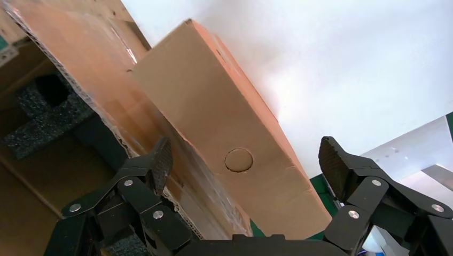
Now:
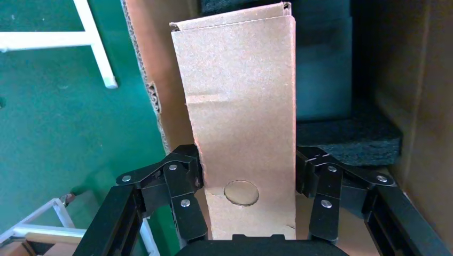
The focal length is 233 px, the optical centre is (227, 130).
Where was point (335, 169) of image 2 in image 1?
on the gripper
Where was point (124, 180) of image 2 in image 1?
on the gripper
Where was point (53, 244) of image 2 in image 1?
out of view
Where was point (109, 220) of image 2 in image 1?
on the gripper
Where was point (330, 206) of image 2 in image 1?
on the gripper
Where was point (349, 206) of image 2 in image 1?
on the gripper
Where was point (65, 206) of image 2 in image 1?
out of view
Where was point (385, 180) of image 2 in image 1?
on the gripper
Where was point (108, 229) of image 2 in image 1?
on the gripper
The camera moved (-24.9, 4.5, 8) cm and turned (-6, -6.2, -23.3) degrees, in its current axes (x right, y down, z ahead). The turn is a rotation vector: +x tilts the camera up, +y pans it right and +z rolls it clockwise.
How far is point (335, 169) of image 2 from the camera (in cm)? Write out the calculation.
Match in image 1: it moves with the camera, so can't triangulate
Estimated depth: about 11.9 cm
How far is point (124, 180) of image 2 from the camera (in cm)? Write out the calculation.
Match in image 1: it moves with the camera, so can't triangulate
Estimated depth: about 11.1 cm
